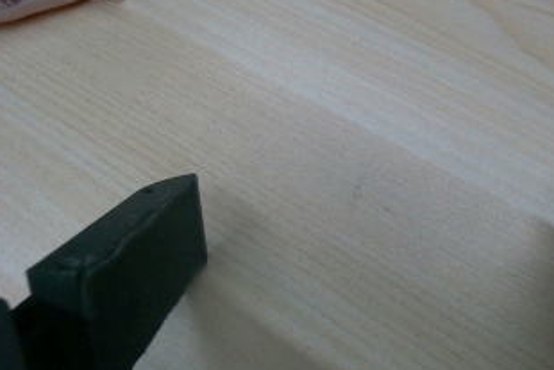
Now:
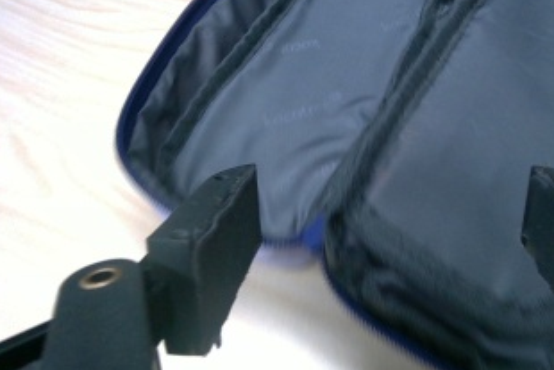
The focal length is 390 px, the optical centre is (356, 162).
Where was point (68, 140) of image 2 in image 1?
out of view
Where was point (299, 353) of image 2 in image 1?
out of view
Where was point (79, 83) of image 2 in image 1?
out of view
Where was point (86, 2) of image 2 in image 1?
out of view
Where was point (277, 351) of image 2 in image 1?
out of view
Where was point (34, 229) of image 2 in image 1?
out of view
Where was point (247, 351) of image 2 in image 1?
out of view
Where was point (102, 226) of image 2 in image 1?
out of view
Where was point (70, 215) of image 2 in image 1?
out of view
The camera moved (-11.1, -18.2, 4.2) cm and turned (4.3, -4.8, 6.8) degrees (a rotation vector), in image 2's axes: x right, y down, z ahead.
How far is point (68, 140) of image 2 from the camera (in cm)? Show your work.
Match in image 1: out of view, so can't triangulate
Depth ≈ 23.4 cm
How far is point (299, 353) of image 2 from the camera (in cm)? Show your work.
Match in image 1: out of view, so can't triangulate
Depth ≈ 15.7 cm
